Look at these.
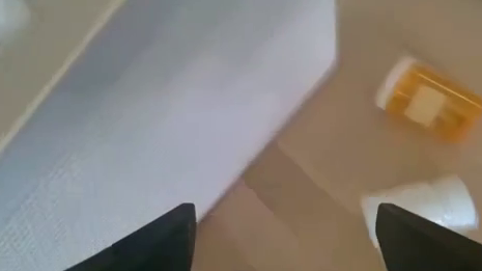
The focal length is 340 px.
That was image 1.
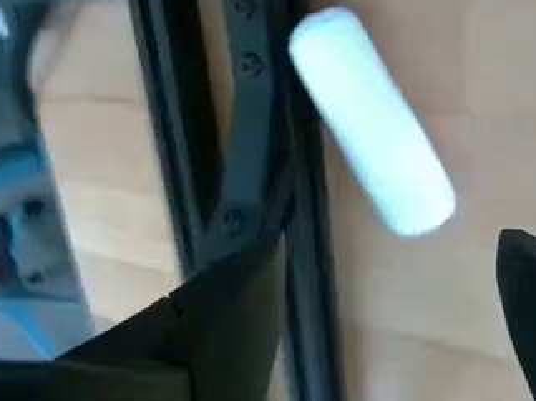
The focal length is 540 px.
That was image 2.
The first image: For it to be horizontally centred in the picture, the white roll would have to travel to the left.
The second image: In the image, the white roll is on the right.
